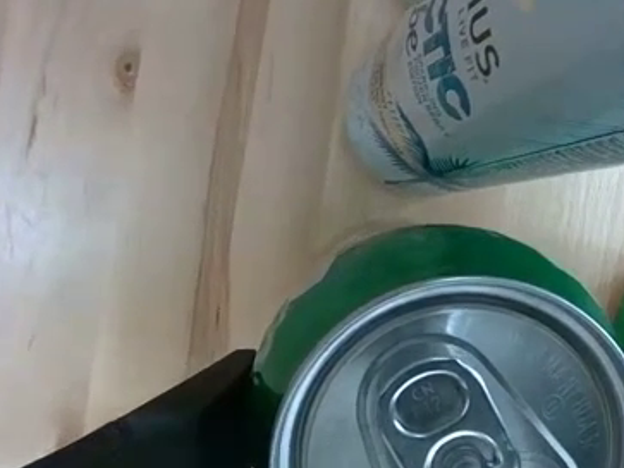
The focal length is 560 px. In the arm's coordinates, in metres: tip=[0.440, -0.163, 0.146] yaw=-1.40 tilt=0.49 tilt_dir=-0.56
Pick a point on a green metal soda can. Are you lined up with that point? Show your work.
Green metal soda can: at (459, 436)
Where the gripper would land: (450, 379)
Offset right in the picture: about -0.011 m
Offset up in the picture: about -0.003 m
Picture right, in the arm's axes = (cos(yaw), sin(yaw)) = (cos(-1.40), sin(-1.40)) = (0.170, -0.985)
Picture up, in the arm's axes = (-sin(yaw), cos(yaw)) = (0.985, 0.170)
Move = offset right * picture right + offset up * picture up = -0.011 * (0.170, -0.985) + (-0.003) * (0.985, 0.170) = (-0.005, 0.010) m
New position = tip + move = (0.440, -0.163) + (-0.005, 0.010) = (0.435, -0.153) m
Distance to move = sqrt((-0.005)^2 + 0.010^2) = 0.011 m
Lined up (within 0.02 m)? 0.011 < 0.02, so yes
